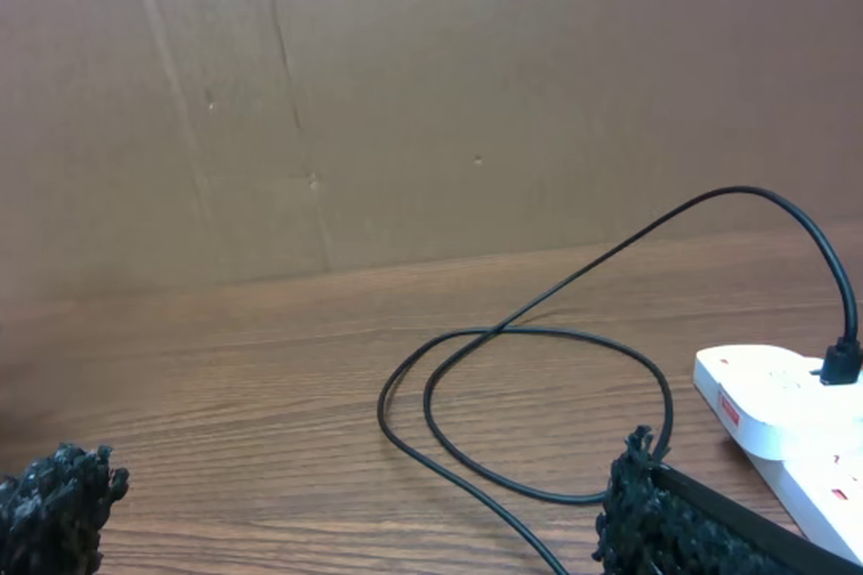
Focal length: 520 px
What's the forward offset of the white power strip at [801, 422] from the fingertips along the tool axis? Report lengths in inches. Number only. 5.1
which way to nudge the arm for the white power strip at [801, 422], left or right right
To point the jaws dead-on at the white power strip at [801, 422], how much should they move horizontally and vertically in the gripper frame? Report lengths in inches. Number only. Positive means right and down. 8.4, 3.7
